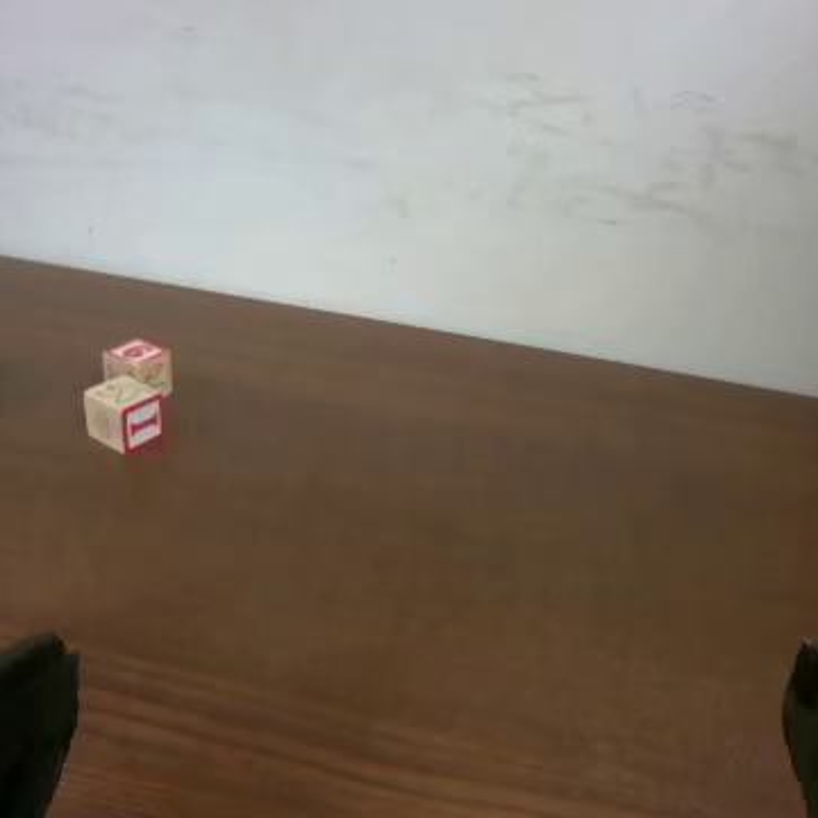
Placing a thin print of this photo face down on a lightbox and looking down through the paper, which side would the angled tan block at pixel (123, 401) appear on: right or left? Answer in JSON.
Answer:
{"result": "right"}
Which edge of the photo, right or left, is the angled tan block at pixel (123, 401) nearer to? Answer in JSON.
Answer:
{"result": "left"}
